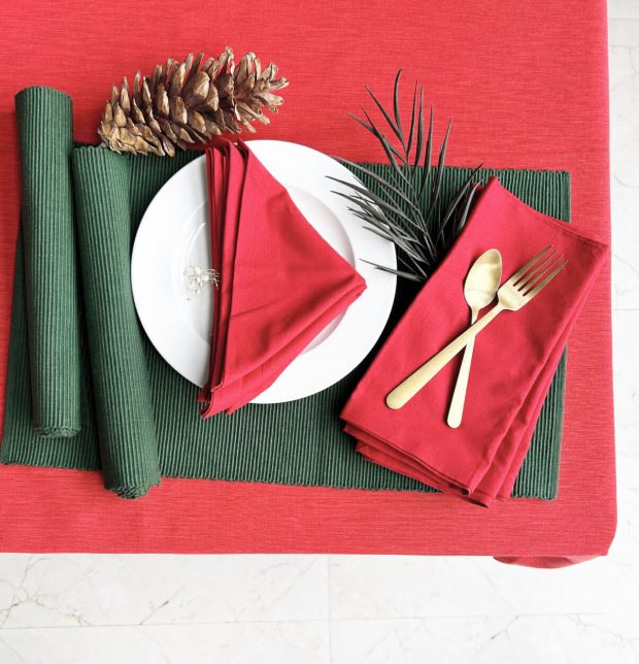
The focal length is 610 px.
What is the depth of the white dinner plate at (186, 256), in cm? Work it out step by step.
Endpoints: (130, 264), (397, 264)
Physical span ~ 28.8 cm
Apparent span = 397 - 130 = 267 px
Depth = focal length * physical span / apparent span = 610 * 28.8 / 267 = 65.8 cm
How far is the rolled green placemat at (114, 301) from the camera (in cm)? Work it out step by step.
Endpoints: (96, 147), (134, 497)
Physical span ~ 36.5 cm
Apparent span = sqrt((134 - 96)**2 + (497 - 147)**2) = 352 px
Depth = focal length * physical span / apparent span = 610 * 36.5 / 352 = 63.3 cm
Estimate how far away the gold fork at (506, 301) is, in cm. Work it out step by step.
Endpoints: (388, 408), (559, 253)
Physical span ~ 25.2 cm
Apparent span = sqrt((559 - 388)**2 + (408 - 253)**2) = 231 px
Depth = focal length * physical span / apparent span = 610 * 25.2 / 231 = 66.5 cm
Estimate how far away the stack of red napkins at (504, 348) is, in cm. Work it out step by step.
Endpoints: (531, 207), (415, 479)
Physical span ~ 32.2 cm
Apparent span = sqrt((531 - 415)**2 + (479 - 207)**2) = 296 px
Depth = focal length * physical span / apparent span = 610 * 32.2 / 296 = 66.4 cm
